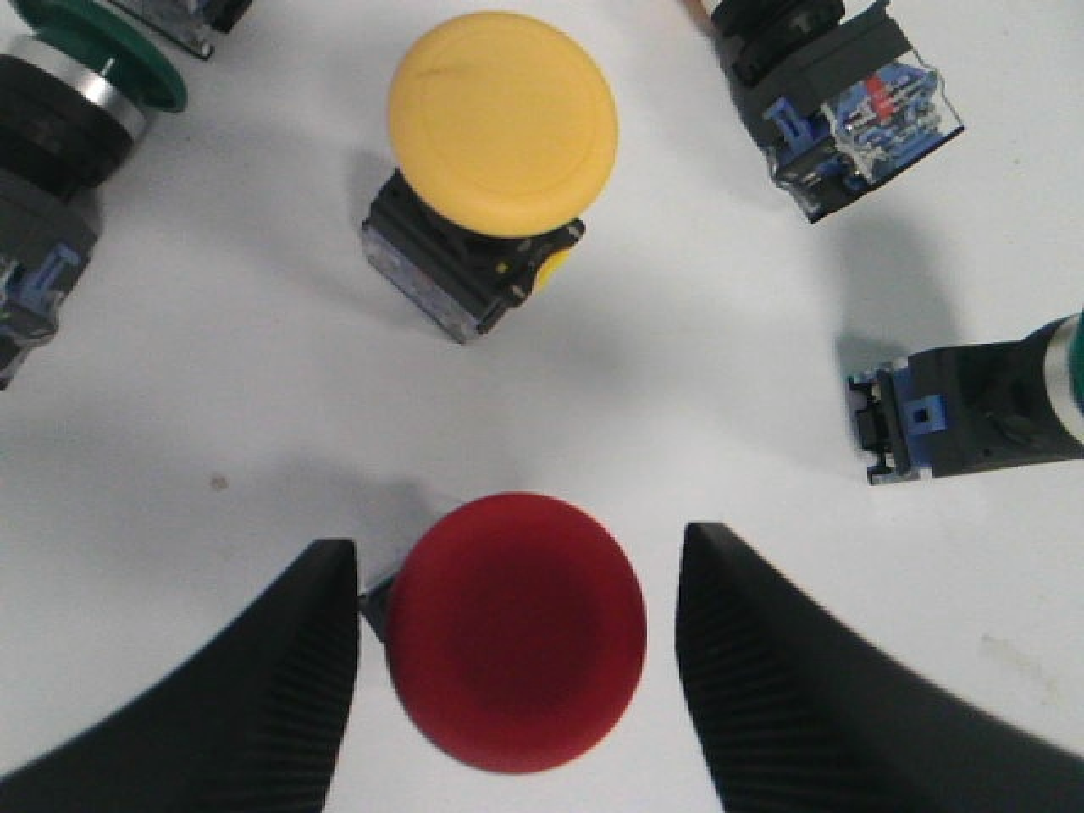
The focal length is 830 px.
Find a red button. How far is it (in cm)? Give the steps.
Pixel: (517, 632)
Endpoints: (472, 502), (560, 767)
Size in the image = √((560 - 472)² + (767 - 502)²) = 279 px
True size ≈ 4.0 cm
Depth = focal length × true size / size in the image = 830 × 4.0 / 279 = 11.9 cm
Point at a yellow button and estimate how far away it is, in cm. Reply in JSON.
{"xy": [502, 122], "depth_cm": 13.7}
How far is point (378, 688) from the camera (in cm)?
19.0
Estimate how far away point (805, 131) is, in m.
0.211
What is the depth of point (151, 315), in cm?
19.4
